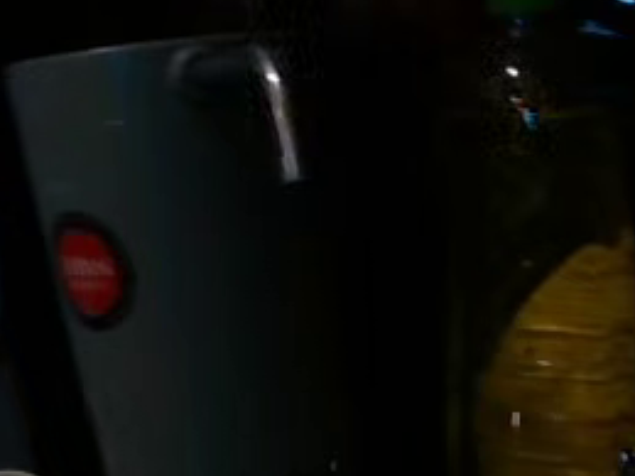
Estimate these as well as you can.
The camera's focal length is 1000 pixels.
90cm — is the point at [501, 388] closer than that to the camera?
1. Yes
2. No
1
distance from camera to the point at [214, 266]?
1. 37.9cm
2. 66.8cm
1
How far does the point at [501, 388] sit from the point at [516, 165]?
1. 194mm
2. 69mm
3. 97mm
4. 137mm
3
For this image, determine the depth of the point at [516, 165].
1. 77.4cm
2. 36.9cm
2
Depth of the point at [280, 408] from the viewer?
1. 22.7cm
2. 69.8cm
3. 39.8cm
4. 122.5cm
3
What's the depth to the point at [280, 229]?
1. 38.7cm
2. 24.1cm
1
